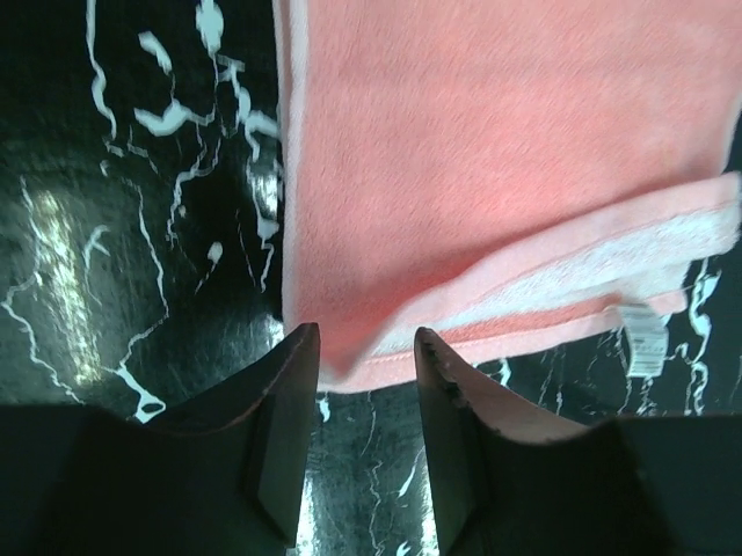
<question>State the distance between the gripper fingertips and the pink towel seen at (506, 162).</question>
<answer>roughly 10.3 centimetres</answer>
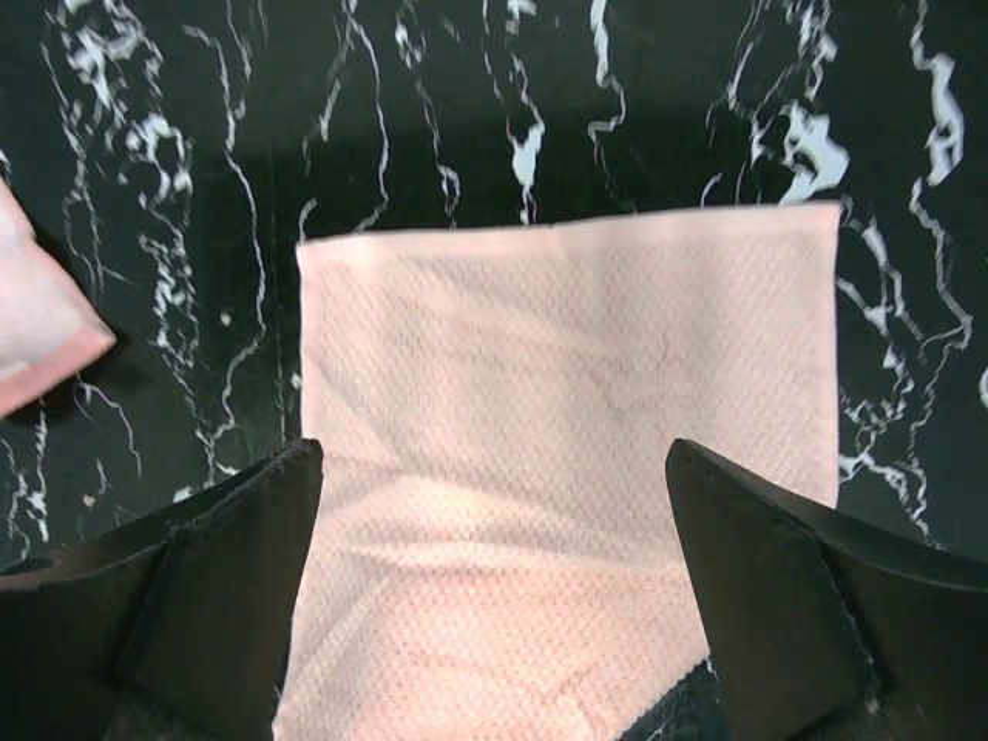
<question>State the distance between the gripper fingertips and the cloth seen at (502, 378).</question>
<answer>roughly 13.7 centimetres</answer>
